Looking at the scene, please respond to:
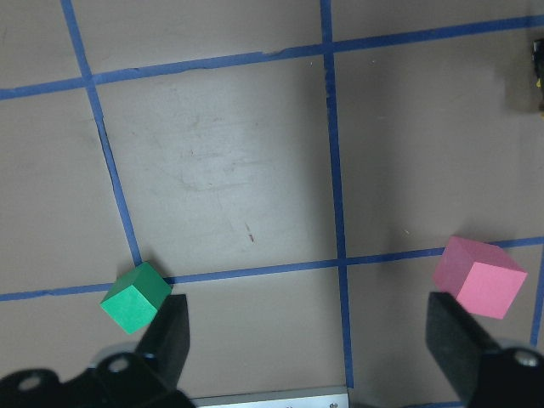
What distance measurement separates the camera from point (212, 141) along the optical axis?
41.7cm

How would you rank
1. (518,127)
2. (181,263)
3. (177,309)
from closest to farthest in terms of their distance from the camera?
1. (177,309)
2. (518,127)
3. (181,263)

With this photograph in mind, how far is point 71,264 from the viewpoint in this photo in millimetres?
471

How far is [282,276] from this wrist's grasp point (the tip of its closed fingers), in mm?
323

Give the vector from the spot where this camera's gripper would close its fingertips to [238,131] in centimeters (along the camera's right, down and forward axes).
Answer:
(-5.4, -11.3, 25.4)

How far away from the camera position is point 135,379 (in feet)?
0.30

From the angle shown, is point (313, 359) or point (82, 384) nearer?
point (82, 384)

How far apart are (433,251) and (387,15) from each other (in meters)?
0.26

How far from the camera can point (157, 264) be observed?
472 mm

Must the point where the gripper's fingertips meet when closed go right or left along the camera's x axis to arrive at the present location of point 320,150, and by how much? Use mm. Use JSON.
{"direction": "right", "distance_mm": 33}

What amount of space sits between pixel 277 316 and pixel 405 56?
0.33 m

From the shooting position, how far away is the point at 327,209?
446mm

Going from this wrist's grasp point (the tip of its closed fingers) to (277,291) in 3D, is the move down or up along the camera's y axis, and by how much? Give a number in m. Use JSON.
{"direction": "down", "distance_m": 0.071}

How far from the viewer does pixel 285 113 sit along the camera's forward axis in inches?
16.01

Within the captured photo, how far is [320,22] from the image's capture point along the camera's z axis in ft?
1.23

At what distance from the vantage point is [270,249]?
46.5cm

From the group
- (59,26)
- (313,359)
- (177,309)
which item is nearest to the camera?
(177,309)

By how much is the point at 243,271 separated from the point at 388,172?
20.3 centimetres

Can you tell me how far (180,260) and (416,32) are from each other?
0.35 metres

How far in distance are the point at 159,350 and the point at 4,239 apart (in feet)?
1.47

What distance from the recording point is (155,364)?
109 mm

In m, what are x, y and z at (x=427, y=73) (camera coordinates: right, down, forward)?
(0.147, -0.128, 0.393)

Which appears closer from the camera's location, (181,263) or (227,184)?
(227,184)

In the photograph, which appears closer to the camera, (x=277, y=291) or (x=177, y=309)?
(x=177, y=309)

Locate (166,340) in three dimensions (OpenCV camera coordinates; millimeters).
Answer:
(-33, 41, 117)

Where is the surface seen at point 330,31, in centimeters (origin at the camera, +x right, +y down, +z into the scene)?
(4.9, -16.3, 37.8)

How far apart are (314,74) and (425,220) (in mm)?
205
